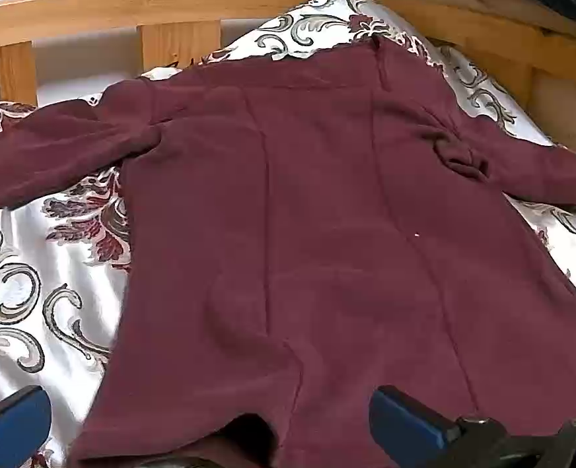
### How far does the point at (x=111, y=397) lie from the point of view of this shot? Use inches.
9.8

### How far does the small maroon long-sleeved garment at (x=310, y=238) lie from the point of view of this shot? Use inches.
15.4

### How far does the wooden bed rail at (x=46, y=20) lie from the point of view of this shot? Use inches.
19.3

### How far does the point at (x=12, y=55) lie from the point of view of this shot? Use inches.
19.0

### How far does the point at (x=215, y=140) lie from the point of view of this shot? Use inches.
17.8

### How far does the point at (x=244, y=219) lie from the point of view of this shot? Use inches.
15.5

